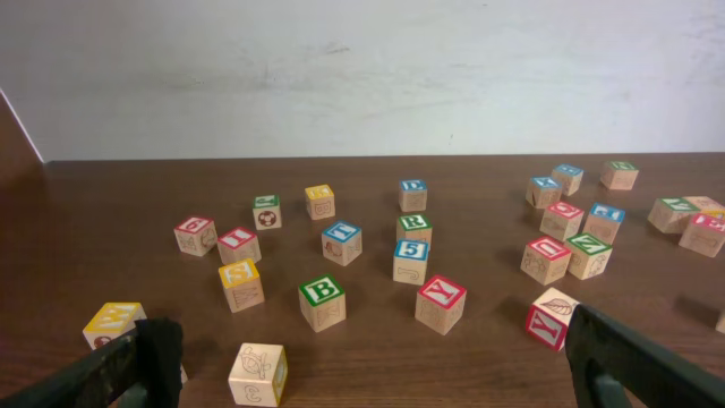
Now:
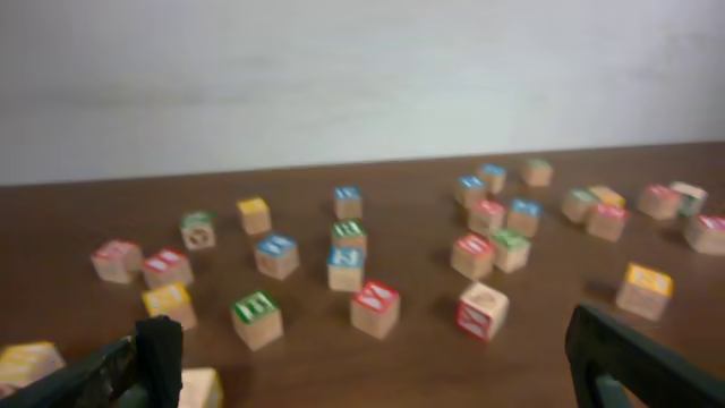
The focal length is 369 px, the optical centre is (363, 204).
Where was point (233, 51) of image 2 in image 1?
[309, 40]
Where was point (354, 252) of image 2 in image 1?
[419, 245]
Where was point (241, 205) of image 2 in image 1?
[308, 191]
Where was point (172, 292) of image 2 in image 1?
[244, 269]
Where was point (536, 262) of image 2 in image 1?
[617, 272]
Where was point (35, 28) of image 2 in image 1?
[136, 19]
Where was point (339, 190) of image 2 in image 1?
[404, 182]
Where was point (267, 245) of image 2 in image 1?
[333, 231]
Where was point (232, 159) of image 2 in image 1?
[300, 146]
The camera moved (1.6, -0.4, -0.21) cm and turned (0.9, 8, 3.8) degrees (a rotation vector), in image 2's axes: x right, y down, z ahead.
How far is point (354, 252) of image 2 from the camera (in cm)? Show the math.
In image 1: (419, 245)
Lens distortion: small
With the camera's turn undone = (419, 245) rotated by (-0.9, -8, -3.8) degrees = (370, 248)
Shift in x = 370 - 354 = 16 px
Pixels from centre = 370 - 363 = 7 px
Depth = (focal length × move right - pixels from centre × move ahead) / shift = (369 × 1.6 - 7 × (-0.21)) / 16 = (590.4 - (-1.47)) / 16 = 591.87 / 16 = 37.0 cm
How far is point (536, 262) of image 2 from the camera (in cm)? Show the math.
In image 1: (617, 272)
Lens distortion: small
With the camera's turn undone = (617, 272) rotated by (-0.9, -8, -3.8) degrees = (552, 258)
Shift in x = 552 - 536 = 16 px
Pixels from centre = 552 - 363 = 189 px
Depth = (focal length × move right - pixels from centre × move ahead) / shift = (369 × 1.6 - 189 × (-0.21)) / 16 = (590.4 - (-39.69)) / 16 = 630.09 / 16 = 39.4 cm
